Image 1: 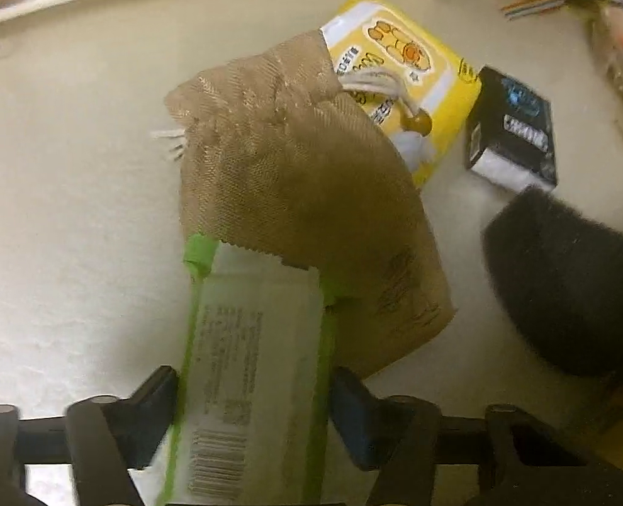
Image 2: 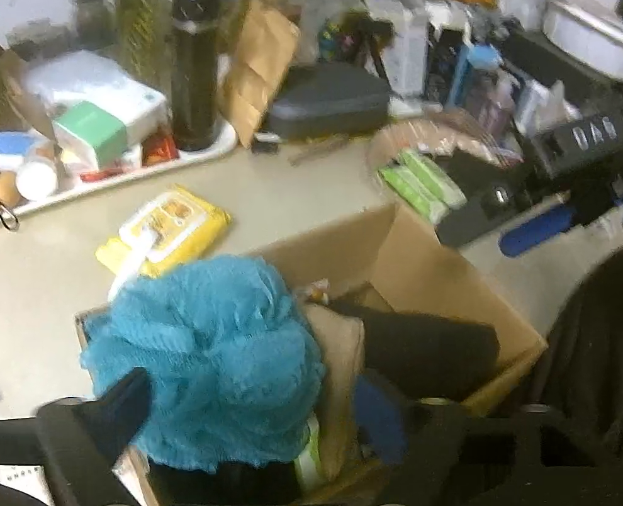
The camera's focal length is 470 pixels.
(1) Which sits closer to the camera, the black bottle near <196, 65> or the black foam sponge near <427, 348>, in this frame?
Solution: black foam sponge
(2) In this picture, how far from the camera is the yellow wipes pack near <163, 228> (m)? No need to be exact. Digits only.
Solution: 0.48
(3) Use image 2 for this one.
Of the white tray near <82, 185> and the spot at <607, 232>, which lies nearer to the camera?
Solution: white tray near <82, 185>
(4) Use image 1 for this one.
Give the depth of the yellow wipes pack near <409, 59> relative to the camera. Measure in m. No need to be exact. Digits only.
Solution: 0.21
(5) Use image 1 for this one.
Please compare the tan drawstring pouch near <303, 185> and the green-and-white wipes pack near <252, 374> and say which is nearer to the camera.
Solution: green-and-white wipes pack
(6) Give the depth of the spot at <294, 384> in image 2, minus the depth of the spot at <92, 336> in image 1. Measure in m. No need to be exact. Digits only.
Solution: 0.04
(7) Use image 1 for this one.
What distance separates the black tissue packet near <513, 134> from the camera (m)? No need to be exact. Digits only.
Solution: 0.23
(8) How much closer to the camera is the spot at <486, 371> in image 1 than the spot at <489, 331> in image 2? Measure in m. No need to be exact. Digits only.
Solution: 0.10
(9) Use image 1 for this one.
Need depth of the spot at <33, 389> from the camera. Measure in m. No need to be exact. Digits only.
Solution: 0.15
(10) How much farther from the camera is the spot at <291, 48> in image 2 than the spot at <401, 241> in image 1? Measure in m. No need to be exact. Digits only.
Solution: 0.41
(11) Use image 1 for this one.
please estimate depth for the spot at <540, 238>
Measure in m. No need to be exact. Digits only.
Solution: 0.19
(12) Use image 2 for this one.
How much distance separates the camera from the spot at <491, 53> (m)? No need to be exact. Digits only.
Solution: 0.74
